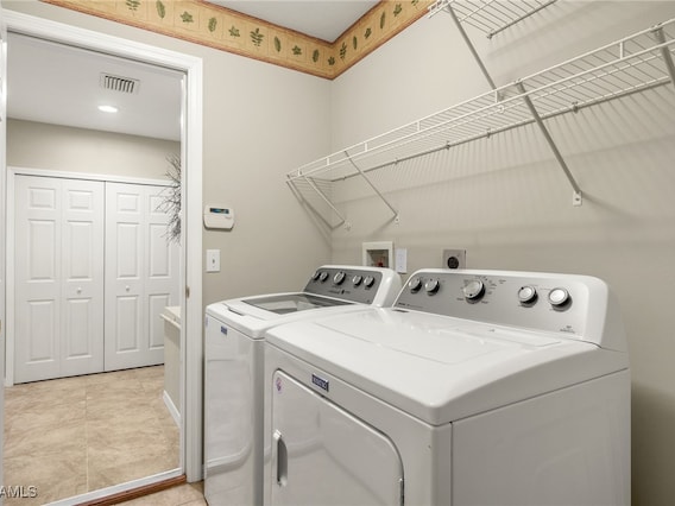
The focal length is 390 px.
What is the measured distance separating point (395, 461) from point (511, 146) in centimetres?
119

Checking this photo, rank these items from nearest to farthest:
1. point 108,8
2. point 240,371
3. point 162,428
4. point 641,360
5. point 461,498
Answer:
point 461,498 < point 641,360 < point 240,371 < point 108,8 < point 162,428

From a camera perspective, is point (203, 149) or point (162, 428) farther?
point (162, 428)

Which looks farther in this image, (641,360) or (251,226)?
(251,226)

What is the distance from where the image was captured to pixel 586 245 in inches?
47.3

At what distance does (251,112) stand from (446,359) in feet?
6.17

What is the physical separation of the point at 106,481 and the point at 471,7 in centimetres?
282

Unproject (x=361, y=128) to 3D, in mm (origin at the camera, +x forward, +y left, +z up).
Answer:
(2214, -138, 710)

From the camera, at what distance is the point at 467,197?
1593mm

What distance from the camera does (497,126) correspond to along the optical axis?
4.79 feet

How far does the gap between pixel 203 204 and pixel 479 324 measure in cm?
151

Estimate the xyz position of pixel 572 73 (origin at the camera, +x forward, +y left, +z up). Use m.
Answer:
(1.23, -0.75, 0.57)

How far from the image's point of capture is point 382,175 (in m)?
2.07

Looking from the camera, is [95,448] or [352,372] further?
[95,448]

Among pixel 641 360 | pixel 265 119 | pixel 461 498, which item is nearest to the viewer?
pixel 461 498

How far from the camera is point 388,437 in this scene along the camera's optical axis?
2.31ft

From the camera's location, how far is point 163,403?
10.2ft

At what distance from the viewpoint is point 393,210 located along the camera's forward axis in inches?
77.2

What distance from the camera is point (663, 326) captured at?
1.04 meters

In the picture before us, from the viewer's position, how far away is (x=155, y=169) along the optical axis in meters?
4.24

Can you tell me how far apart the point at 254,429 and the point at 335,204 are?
4.89 ft

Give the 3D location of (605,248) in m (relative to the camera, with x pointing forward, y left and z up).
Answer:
(1.16, -0.80, 0.01)

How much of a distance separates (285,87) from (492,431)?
2172 millimetres
